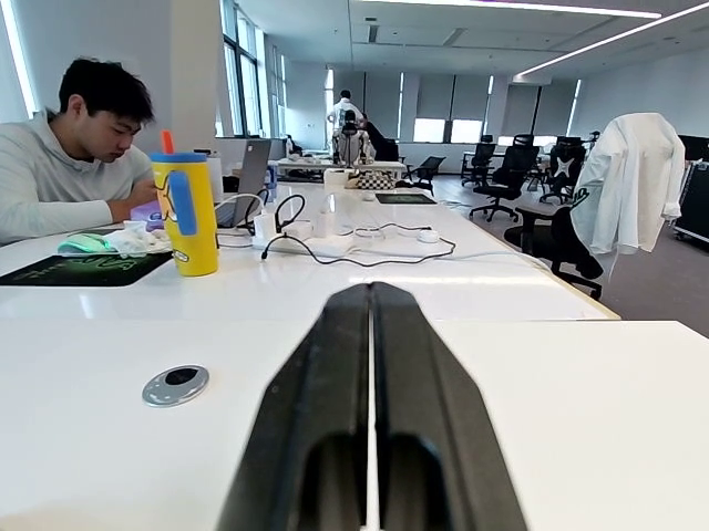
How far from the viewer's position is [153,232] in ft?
2.433

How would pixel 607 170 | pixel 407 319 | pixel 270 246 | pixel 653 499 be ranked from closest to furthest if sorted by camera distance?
pixel 407 319, pixel 653 499, pixel 270 246, pixel 607 170

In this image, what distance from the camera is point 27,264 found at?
2.119 ft

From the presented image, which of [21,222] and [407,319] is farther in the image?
[21,222]

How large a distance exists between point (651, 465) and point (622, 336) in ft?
0.724

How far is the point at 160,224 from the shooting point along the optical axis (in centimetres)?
77.1

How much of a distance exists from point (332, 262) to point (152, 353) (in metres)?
0.381

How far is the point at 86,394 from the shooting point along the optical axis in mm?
319

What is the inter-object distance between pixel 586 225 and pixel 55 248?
6.583 feet

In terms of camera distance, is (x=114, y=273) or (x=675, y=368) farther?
(x=114, y=273)

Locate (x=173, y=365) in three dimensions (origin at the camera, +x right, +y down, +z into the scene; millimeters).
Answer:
(-202, 92, 363)

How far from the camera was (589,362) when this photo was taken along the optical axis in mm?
383

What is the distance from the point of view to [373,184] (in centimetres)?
181.7

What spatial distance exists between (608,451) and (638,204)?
167.5cm

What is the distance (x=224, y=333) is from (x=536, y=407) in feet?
1.174

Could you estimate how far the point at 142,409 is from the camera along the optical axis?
0.302m

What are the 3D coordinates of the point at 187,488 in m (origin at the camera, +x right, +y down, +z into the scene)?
(-0.121, 0.145, 0.235)

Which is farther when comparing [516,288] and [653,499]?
[516,288]

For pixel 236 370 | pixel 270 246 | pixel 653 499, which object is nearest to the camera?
pixel 653 499

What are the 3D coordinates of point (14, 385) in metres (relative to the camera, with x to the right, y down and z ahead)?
(-0.341, 0.103, 0.327)

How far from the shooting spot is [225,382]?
1.116 ft

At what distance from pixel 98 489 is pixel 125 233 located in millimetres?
618

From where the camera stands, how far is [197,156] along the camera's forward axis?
55.5 cm
